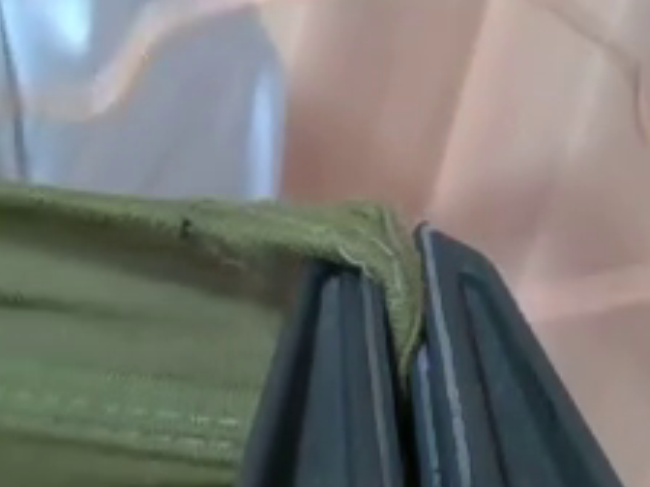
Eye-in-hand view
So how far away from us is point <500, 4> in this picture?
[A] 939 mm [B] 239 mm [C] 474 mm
C
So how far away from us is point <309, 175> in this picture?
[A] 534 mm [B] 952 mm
A
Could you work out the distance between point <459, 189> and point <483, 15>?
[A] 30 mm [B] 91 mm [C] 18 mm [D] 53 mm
B
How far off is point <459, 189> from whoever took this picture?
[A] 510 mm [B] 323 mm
A
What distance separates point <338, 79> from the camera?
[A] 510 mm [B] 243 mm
A
